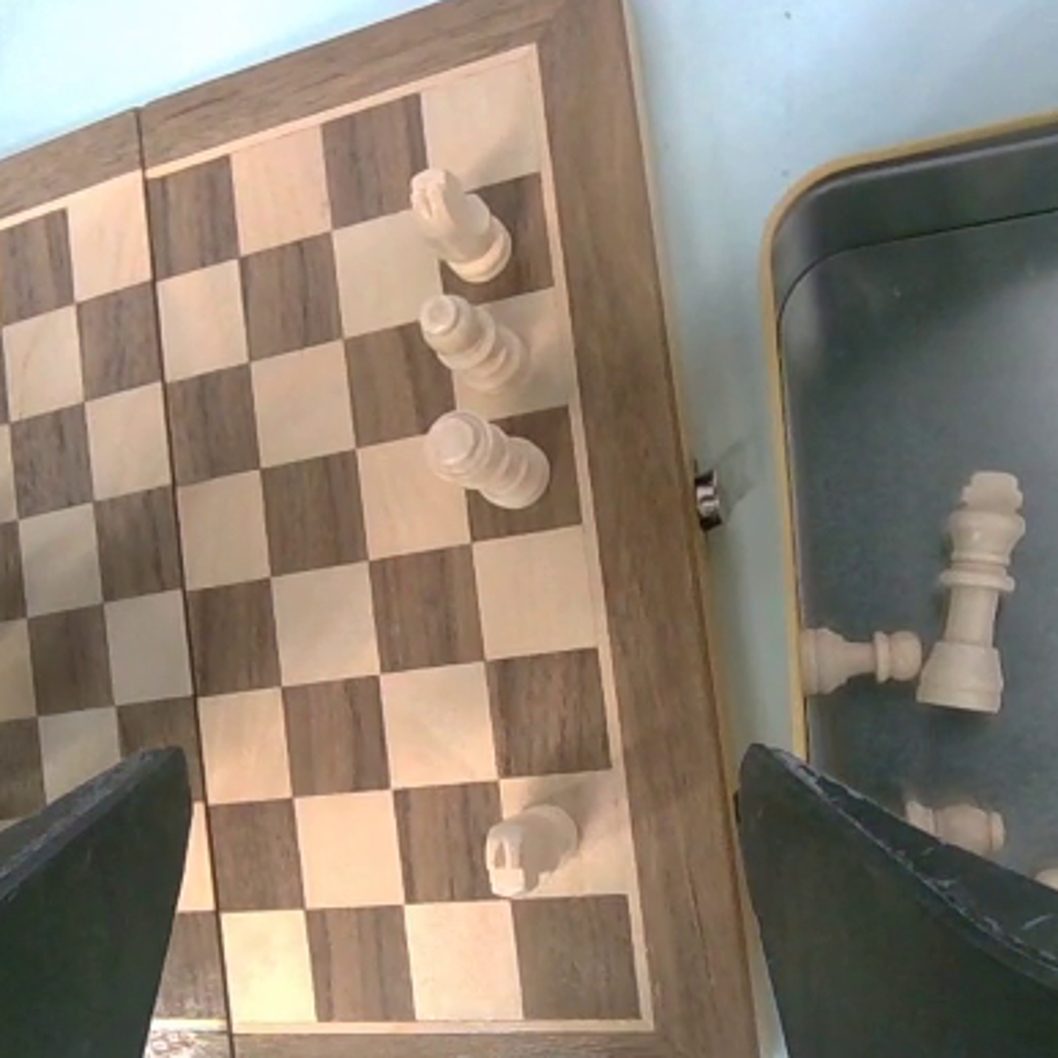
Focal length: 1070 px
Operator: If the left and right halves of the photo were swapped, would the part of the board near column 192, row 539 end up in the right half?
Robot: yes
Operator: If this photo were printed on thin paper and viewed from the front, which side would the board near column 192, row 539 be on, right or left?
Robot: left
